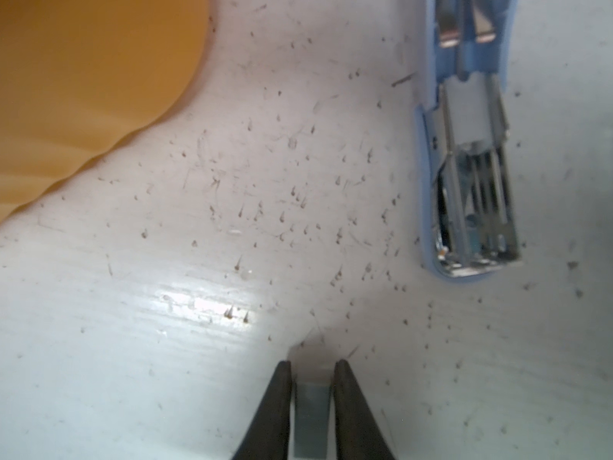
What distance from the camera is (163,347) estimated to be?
101 millimetres

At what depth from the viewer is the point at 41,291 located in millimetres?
102

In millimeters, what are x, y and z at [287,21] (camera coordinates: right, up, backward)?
(-7, 69, -91)

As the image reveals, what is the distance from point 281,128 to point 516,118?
0.083 metres

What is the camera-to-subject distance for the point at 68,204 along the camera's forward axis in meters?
0.099

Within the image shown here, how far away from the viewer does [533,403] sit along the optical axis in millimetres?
94

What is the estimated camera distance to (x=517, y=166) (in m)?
0.089

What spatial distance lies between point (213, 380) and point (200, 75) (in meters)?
0.106

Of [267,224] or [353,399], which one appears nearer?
[353,399]

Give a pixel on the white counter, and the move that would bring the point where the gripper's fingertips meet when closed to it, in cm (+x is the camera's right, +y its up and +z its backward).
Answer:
(146, 319), offset (-6.2, 1.7, -0.5)

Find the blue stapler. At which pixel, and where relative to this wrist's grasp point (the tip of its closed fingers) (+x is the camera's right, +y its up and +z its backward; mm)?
(471, 179), offset (48, 63, 19)

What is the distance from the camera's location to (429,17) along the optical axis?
0.067 m

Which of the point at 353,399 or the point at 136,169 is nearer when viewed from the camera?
the point at 353,399

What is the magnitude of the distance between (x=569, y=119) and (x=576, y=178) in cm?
2.0

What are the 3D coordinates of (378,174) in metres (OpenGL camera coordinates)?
(0.026, 0.019, -0.092)

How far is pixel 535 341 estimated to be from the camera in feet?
0.303

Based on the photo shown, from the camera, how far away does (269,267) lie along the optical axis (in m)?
0.096
